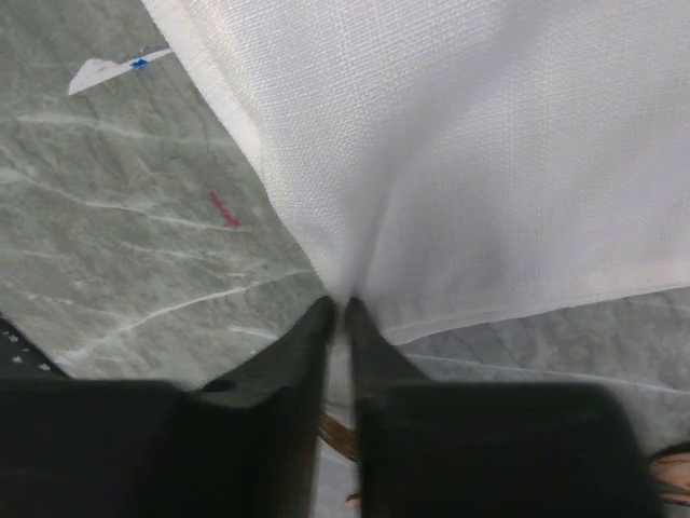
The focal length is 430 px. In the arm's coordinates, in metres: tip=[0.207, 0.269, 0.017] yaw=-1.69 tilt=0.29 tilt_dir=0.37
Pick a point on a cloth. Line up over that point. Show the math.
Cloth: pixel (470, 161)
Going straight down, the gripper lands at: (339, 304)
Offset right in the image ≈ 0.038 m
Offset up in the image ≈ 0.055 m
Image right, in the arm's axes = (cos(yaw), sin(yaw)) = (cos(-1.69), sin(-1.69)) = (-0.119, -0.993)
Image up, in the arm's axes = (-sin(yaw), cos(yaw)) = (0.993, -0.119)
Move = offset right · image right + offset up · image up = 0.038 · (-0.119, -0.993) + 0.055 · (0.993, -0.119) = (0.050, -0.044) m
Goal = tip + move = (0.207, 0.269) + (0.050, -0.044) = (0.257, 0.225) m
Length of the move = √(0.050² + (-0.044)²) = 0.067 m
Lined up before moving (within 0.02 m)? 0.067 ≥ 0.02, so no
